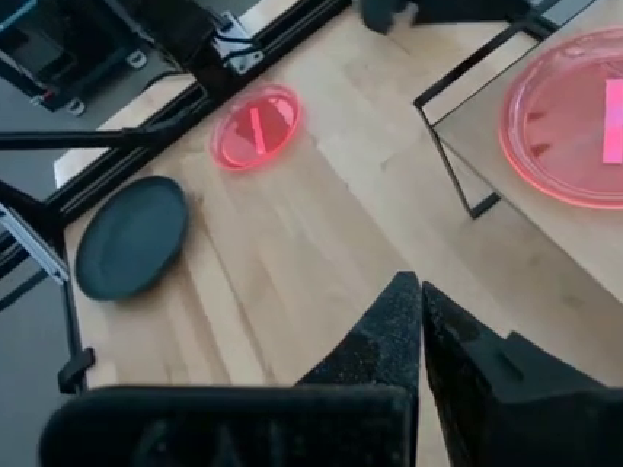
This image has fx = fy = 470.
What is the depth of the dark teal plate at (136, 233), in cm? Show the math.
Real size ≈ 19.2 cm
Edges: (87, 295), (178, 185)
Apparent size = sqrt((178 - 87)^2 + (295 - 185)^2) = 143 px
Depth = focal length * real size / apparent size = 470 * 19.2 / 143 = 63.1 cm
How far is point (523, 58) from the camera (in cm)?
39.5
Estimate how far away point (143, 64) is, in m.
2.603
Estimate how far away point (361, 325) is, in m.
0.078
